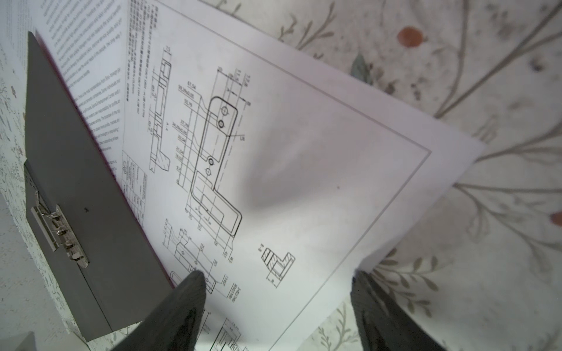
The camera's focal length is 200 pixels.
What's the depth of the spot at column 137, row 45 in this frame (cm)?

about 13.6 cm

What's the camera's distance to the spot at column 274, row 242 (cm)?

about 11.6 cm

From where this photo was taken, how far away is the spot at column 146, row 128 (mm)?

about 152 mm

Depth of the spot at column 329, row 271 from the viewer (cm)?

about 10.3 cm

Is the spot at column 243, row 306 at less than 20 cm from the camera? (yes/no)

yes

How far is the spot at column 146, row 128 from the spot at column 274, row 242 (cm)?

about 12.8 cm

